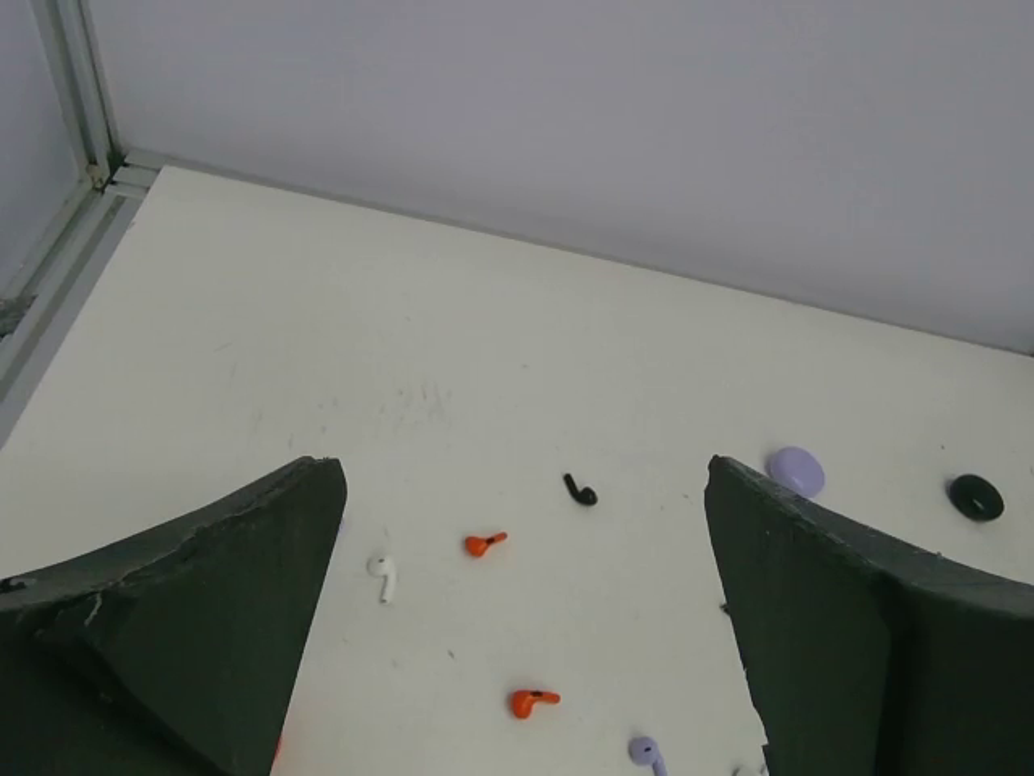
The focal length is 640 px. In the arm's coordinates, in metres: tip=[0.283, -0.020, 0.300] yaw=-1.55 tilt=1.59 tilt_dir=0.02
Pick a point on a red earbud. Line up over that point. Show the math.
Red earbud: pixel (482, 545)
Where the gripper would land: (373, 741)
Error right in the picture ≈ 0.055 m
Error up in the picture ≈ 0.124 m
Picture right, in the arm's axes = (cos(yaw), sin(yaw)) = (cos(-1.55), sin(-1.55)) = (0.021, -1.000)
Picture up, in the arm's axes = (-sin(yaw), cos(yaw)) = (1.000, 0.021)
Move = error right · picture right + error up · picture up = 0.055 · (0.021, -1.000) + 0.124 · (1.000, 0.021) = (0.125, -0.052) m
Goal = tip + move = (0.283, -0.020) + (0.125, -0.052) = (0.408, -0.072) m
Distance to move = √(0.125² + (-0.052)²) = 0.135 m
Lined up before the move (within 0.02 m)? 0.135 ≥ 0.02, so no
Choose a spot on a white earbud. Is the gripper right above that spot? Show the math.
White earbud: pixel (386, 571)
Where the gripper would land: (373, 741)
Error right in the picture ≈ -0.007 m, after correcting for the viewing angle (in raw pixels, the point is right of the landing spot)
Error up in the picture ≈ 0.097 m
Picture right, in the arm's axes = (cos(yaw), sin(yaw)) = (cos(-1.55), sin(-1.55)) = (0.021, -1.000)
Picture up, in the arm's axes = (-sin(yaw), cos(yaw)) = (1.000, 0.021)
Move = error right · picture right + error up · picture up = -0.007 · (0.021, -1.000) + 0.097 · (1.000, 0.021) = (0.097, 0.009) m
Goal = tip + move = (0.283, -0.020) + (0.097, 0.009) = (0.380, -0.011) m
Distance to move = √(0.097² + 0.009²) = 0.097 m
Lined up (within 0.02 m)? 0.097 ≥ 0.02, so no
